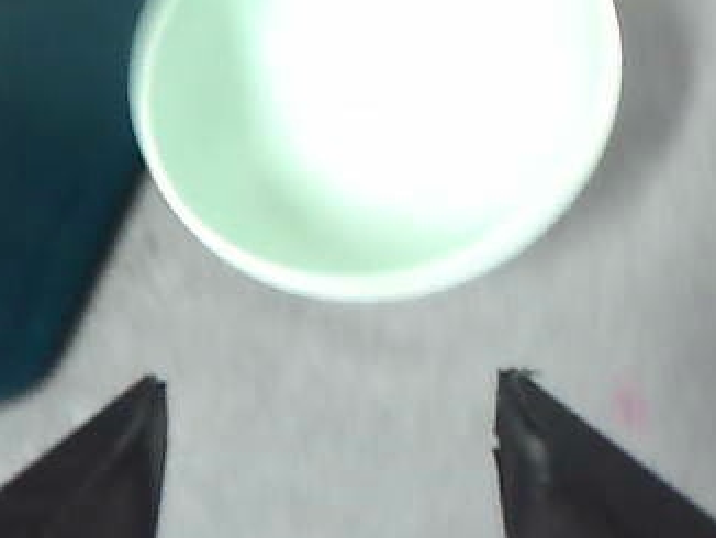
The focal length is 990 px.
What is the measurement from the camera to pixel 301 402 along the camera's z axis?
12.11 inches

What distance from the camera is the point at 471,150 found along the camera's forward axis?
31.8 centimetres

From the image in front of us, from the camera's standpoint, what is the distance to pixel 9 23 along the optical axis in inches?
13.96

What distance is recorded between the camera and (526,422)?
112 millimetres

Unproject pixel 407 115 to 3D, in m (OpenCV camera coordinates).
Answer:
(0.016, -0.051, 0.325)

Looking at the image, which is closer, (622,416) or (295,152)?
(622,416)

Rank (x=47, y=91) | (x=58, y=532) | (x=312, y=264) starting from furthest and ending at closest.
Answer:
(x=47, y=91) > (x=312, y=264) > (x=58, y=532)

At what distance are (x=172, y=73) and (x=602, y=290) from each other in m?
0.15

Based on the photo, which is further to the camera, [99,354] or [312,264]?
[99,354]

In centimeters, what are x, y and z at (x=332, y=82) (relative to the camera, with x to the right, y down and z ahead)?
(-0.9, -6.3, 33.3)

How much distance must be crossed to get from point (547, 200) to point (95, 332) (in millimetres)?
152

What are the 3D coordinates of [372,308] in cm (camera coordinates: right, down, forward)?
(0.4, 1.2, 31.1)

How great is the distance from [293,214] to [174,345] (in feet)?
0.18

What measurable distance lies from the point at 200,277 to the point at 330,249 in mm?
45

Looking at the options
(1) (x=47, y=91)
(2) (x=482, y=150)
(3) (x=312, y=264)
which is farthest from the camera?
(1) (x=47, y=91)

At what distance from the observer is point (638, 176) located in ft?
1.00

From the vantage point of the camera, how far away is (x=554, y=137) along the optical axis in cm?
30.5

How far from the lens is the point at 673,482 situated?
0.933ft

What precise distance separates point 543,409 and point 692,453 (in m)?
0.19

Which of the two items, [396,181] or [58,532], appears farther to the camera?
[396,181]

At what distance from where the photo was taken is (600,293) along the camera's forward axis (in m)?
0.30

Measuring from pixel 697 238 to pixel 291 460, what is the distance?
13.7cm

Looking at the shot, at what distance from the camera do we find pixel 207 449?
30.9cm
